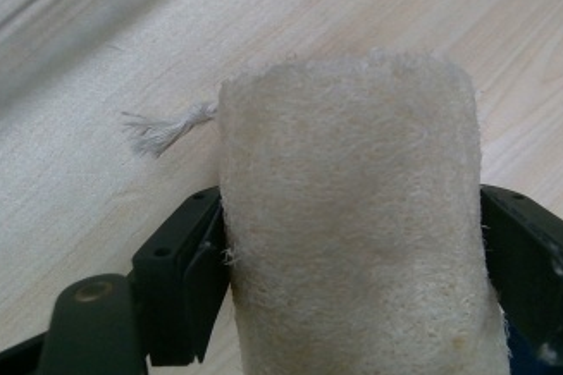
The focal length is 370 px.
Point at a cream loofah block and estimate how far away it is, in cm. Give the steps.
Pixel: (367, 315)
Edge pixels: (231, 246), (479, 217)
Apparent span = √((479 - 231)² + (246 - 217)²) = 250 px
Physical span ≈ 5.3 cm
Distance = focal length · physical span / apparent span = 370 · 5.3 / 250 = 7.8 cm
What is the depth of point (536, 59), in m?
0.147
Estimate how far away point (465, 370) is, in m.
0.073
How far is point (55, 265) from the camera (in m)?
0.109
